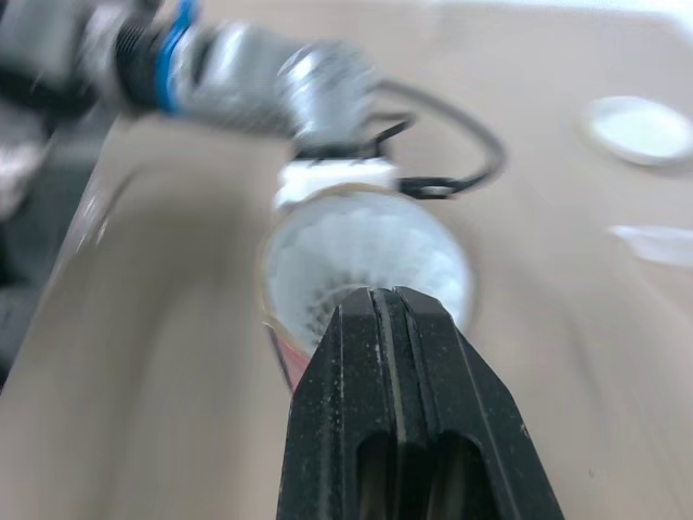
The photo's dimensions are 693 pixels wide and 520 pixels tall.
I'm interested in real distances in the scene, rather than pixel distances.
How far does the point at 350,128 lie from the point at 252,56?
0.070 meters

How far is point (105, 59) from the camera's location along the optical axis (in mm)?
243

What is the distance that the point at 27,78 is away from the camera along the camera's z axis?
0.784ft

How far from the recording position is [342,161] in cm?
23.2

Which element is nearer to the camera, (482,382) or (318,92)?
(482,382)

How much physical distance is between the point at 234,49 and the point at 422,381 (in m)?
0.238

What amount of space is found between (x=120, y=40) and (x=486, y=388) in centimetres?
27.5

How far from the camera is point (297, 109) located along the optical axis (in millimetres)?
241

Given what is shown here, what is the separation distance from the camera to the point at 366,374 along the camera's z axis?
0.205ft

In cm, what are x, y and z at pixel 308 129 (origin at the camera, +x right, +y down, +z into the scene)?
(-2.2, -7.3, 23.6)

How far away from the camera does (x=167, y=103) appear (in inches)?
10.00

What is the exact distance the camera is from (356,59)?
9.76 inches

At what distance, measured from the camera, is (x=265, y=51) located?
24.6 cm

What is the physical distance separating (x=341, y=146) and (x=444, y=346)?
0.189 metres

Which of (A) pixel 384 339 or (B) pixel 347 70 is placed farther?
(B) pixel 347 70

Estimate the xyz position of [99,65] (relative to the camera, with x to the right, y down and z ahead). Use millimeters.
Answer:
(-145, -113, 246)

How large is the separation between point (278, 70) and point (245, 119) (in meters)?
0.036

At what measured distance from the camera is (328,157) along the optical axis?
237 mm

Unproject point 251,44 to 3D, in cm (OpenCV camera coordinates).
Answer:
(-5.5, -12.4, 24.4)

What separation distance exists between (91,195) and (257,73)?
207mm

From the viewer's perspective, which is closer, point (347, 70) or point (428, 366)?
point (428, 366)
